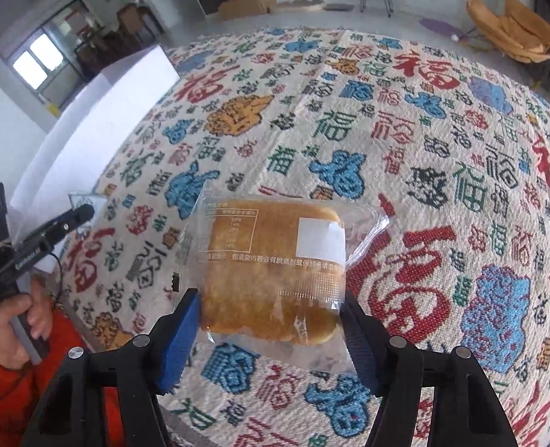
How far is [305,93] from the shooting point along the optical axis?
29.8 cm

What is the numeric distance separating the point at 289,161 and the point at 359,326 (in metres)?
0.201

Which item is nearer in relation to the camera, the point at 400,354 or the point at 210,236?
the point at 400,354

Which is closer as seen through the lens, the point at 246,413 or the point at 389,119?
the point at 246,413

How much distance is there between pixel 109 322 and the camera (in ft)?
0.740

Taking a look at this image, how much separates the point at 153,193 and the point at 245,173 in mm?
132

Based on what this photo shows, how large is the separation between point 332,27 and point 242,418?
0.668 metres

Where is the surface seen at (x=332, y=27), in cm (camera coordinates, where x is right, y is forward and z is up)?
(13.2, 39.6, 43.6)

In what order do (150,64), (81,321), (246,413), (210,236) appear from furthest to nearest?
(150,64) > (81,321) > (246,413) > (210,236)

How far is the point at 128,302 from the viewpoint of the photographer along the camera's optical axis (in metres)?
0.231

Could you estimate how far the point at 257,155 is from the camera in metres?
0.269

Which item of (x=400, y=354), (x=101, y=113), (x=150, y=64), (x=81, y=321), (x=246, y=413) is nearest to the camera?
(x=400, y=354)

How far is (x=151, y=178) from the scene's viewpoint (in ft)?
1.002

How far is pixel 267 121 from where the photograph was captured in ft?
0.957

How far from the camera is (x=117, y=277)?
0.250 m

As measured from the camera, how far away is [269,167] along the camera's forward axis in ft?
0.842

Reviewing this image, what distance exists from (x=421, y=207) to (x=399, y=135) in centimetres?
9.4

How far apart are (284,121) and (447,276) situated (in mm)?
248

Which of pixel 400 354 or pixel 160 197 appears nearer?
pixel 400 354

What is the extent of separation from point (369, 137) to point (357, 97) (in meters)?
0.079

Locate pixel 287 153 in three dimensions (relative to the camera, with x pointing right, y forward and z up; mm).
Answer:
(14, 260, 78)

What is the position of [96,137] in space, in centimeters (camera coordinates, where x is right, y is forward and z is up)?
(-31.2, 32.1, 15.5)

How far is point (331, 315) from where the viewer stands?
106 millimetres
